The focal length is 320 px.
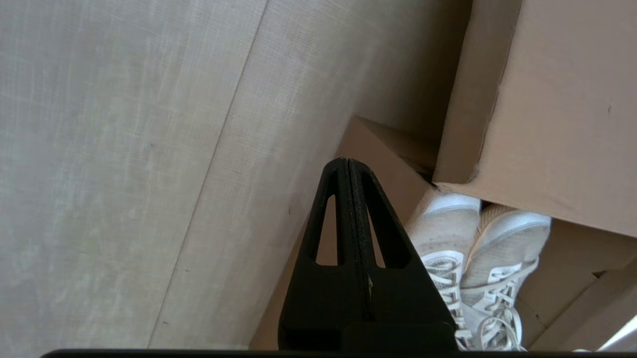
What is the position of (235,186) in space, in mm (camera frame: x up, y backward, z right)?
(-4, -298, -73)

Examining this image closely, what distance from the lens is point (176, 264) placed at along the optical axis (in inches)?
12.53

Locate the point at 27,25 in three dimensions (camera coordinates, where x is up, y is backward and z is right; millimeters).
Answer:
(97, -203, -178)

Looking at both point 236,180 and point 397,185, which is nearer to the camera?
point 397,185

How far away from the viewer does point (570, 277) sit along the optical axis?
35.8 cm

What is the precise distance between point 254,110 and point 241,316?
0.793 feet

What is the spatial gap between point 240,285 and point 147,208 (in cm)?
13.1

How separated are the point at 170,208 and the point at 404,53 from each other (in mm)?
249

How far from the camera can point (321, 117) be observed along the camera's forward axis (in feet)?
0.958

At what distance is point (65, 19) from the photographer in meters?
0.207

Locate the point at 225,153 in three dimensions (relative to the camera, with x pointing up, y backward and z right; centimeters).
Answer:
(2.5, -28.1, -7.8)

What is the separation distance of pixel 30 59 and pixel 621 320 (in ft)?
1.779

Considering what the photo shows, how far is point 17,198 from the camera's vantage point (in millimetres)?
248

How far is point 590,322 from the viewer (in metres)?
0.335

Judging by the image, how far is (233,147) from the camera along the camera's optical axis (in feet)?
0.922

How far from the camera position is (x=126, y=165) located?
0.856 ft

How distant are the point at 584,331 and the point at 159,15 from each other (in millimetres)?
490

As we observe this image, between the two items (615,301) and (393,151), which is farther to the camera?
(615,301)

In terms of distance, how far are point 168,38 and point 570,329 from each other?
0.479m

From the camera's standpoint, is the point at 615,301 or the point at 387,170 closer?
the point at 387,170

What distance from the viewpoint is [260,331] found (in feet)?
1.266
